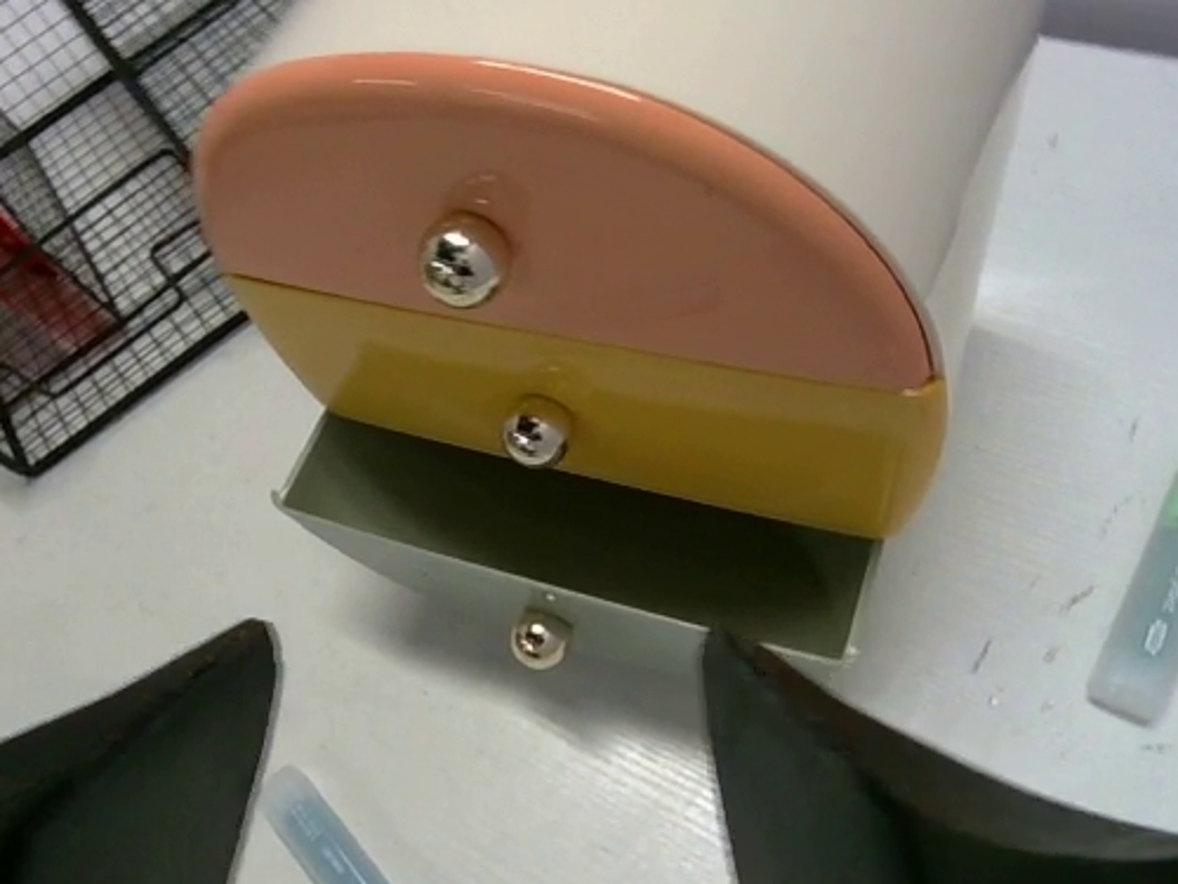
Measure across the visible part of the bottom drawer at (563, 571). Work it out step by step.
Real size ≈ 20.9 cm
Endpoints: (279, 505), (848, 637)
Apparent size = √((848 - 279)² + (637 - 505)²) = 584 px
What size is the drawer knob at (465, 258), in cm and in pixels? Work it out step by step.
Real size ≈ 2.2 cm
Endpoints: (430, 294), (495, 229)
Apparent size = √((495 - 430)² + (294 - 229)²) = 92 px
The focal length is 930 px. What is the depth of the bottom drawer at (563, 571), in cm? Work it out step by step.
Distance from the camera = focal length · real size / apparent size = 930 · 20.9 / 584 = 33.3 cm
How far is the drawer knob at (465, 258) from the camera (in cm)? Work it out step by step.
Distance from the camera = focal length · real size / apparent size = 930 · 2.2 / 92 = 22.2 cm
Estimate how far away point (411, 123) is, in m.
0.21
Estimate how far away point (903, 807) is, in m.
0.08
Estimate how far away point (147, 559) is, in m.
0.48
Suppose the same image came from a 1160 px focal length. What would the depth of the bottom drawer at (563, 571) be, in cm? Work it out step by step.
Distance from the camera = focal length · real size / apparent size = 1160 · 20.9 / 584 = 41.5 cm
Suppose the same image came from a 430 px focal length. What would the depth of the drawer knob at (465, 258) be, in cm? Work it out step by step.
Distance from the camera = focal length · real size / apparent size = 430 · 2.2 / 92 = 10.3 cm
